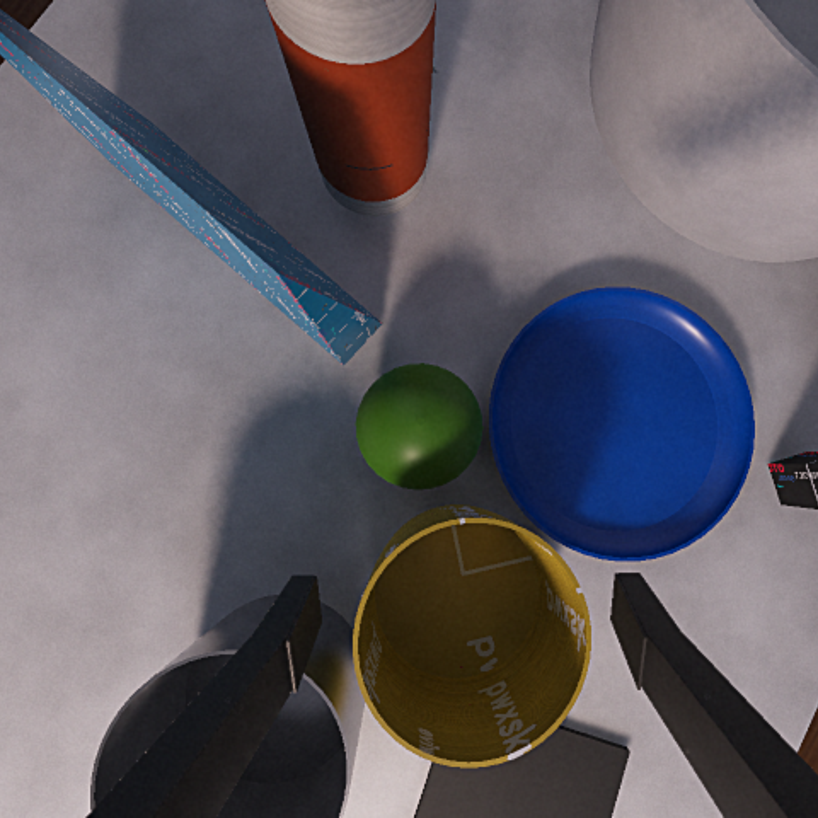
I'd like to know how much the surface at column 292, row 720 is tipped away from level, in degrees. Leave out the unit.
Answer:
0
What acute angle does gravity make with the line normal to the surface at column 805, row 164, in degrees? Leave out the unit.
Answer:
88
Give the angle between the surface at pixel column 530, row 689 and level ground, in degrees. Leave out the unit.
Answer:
89
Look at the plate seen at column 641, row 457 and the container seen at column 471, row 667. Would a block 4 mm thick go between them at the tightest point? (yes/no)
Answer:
Yes.
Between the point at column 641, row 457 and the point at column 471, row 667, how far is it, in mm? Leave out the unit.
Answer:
134
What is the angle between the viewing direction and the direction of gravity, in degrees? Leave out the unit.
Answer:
6
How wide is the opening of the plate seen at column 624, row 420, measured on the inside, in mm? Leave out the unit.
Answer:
134
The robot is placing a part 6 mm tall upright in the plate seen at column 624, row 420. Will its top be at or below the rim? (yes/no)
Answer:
Yes.
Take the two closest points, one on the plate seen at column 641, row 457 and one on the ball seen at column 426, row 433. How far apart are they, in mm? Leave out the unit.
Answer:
8
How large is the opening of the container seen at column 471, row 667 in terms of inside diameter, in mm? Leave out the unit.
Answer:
81
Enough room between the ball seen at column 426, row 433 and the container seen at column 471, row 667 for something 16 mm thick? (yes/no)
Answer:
No.
